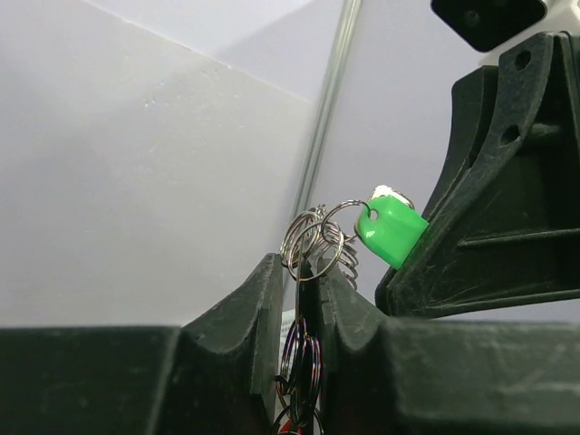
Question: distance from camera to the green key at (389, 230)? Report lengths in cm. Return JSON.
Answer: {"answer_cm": 13.8}

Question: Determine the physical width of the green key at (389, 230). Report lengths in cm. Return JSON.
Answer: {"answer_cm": 2.2}

